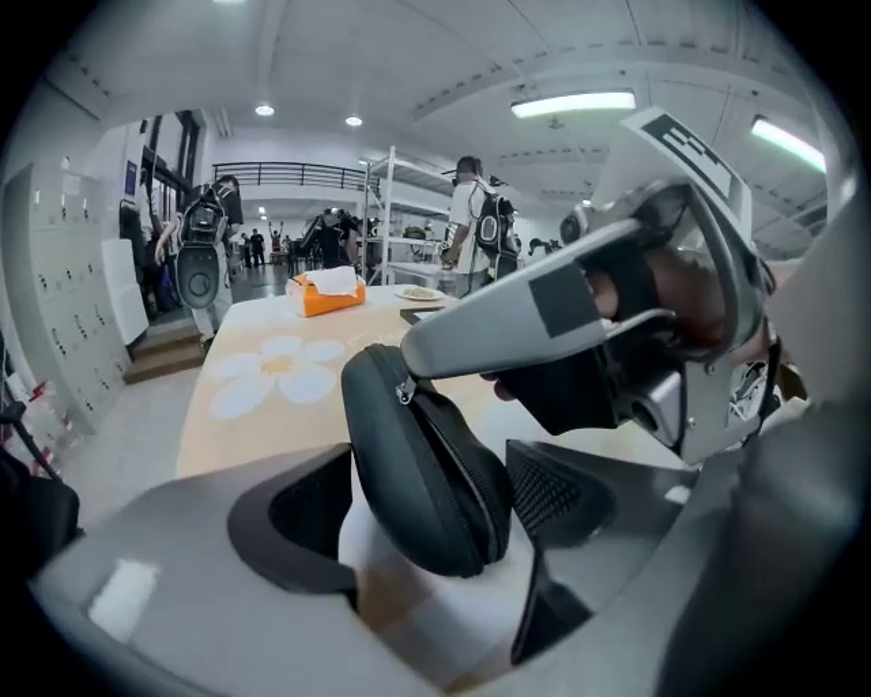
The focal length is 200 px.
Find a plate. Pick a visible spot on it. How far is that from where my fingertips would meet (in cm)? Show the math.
Where the fingertips would meet: pixel (443, 438), depth: about 11.0 cm
Plate: pixel (400, 292), depth: about 60.0 cm
Ahead = object depth - fingertip depth = 60.0 - 11.0 = 49.0 cm
Right of the fingertips: about -9.2 cm
Down from the fingertips: about -20.9 cm
Straight-line distance = sqrt(ahead^2 + right^2 + down^2) = sqrt(49.0^2 + (-9.2)^2 + (-20.9)^2) = 54.1 cm
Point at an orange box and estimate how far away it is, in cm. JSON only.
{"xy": [309, 304], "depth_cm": 36.1}
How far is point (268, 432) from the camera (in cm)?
13.9
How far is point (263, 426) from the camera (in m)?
0.143
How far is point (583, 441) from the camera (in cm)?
15.7
